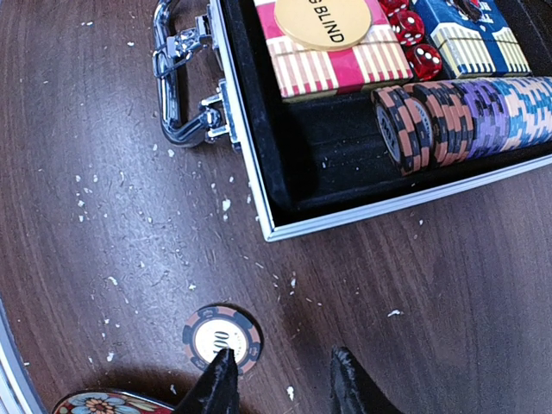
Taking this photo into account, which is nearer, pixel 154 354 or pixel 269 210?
pixel 269 210

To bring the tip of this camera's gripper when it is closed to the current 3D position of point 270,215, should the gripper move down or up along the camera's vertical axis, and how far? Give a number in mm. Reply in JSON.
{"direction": "up", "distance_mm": 51}

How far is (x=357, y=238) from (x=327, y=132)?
0.176 ft

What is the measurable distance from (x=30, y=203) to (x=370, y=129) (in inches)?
8.18

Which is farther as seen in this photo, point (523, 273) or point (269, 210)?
point (523, 273)

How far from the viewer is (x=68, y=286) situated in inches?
5.37

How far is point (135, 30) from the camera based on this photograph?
0.149 meters

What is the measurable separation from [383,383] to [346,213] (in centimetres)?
10.3

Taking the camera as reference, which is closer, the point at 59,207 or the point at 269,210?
the point at 269,210

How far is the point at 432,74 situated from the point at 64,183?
217 mm

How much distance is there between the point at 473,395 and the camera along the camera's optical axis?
0.432 feet

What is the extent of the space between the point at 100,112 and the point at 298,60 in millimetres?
117

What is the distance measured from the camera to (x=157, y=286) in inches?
5.41

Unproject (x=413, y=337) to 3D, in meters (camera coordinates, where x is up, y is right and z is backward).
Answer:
(-0.072, 0.072, -0.136)

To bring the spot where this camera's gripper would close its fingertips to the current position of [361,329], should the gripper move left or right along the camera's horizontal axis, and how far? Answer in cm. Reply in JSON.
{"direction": "right", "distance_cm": 4.0}

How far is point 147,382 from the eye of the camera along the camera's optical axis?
13.3 centimetres

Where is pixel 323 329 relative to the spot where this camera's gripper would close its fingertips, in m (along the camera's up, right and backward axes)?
(-0.007, 0.020, -0.044)

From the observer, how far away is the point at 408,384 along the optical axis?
13.3cm

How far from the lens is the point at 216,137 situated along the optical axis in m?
0.116

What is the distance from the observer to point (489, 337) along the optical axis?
0.135 metres

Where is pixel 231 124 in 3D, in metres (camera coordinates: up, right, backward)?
(0.032, -0.019, -0.112)

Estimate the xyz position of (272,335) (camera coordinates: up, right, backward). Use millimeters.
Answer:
(-65, -4, -136)

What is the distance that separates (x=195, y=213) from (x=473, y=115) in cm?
13.5

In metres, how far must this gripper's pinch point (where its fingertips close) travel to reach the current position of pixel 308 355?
0.050

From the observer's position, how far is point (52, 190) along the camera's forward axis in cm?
14.1
